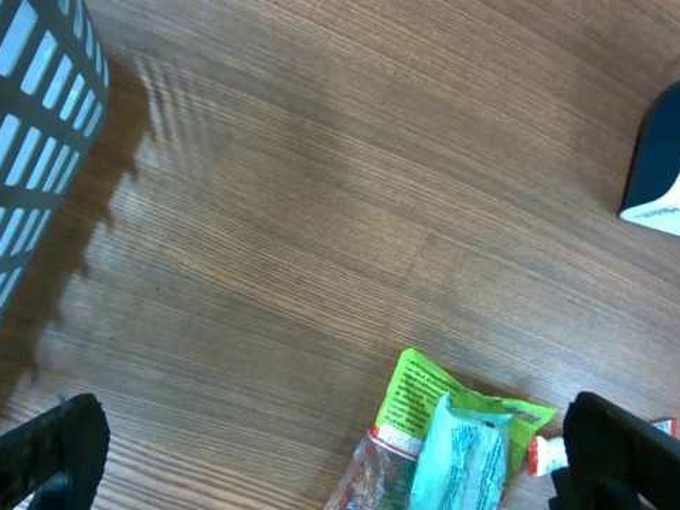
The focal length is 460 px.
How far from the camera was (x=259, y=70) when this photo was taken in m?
0.327

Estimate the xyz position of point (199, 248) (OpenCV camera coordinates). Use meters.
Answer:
(-0.099, -0.004, 0.324)

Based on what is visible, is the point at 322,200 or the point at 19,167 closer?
the point at 19,167

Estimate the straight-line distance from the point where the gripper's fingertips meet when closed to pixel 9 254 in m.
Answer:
0.245

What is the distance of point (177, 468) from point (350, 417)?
129 mm

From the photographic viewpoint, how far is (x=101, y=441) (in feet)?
0.310

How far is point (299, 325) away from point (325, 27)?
0.218 m

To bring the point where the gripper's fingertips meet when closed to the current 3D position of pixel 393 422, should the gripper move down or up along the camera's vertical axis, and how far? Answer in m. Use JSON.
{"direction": "down", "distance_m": 0.087}

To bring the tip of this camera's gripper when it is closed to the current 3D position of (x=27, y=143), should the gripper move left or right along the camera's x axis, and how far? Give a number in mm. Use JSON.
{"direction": "left", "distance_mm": 143}

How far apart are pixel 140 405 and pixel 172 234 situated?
0.400ft

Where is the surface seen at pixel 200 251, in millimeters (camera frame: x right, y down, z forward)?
(-98, -2, 324)

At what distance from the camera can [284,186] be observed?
13.14 inches

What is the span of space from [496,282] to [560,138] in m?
0.131

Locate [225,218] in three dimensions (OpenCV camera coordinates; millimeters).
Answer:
(-81, -26, 327)

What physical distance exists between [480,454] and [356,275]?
0.153 metres

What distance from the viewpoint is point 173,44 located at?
31.5cm

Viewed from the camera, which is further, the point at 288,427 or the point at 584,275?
the point at 584,275

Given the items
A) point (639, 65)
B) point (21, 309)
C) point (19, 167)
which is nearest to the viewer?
point (19, 167)

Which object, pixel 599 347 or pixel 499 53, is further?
pixel 599 347

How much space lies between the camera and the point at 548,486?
1.262 feet

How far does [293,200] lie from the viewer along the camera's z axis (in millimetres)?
336

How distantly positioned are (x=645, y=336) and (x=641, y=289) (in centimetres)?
4.2

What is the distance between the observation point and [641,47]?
38.9cm

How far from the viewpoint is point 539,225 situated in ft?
1.230

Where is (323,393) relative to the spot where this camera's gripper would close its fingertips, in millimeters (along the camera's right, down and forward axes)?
(-11, 70, 249)

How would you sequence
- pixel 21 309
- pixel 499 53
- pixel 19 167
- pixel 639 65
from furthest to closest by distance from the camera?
pixel 639 65
pixel 499 53
pixel 21 309
pixel 19 167

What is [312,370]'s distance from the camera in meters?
0.342
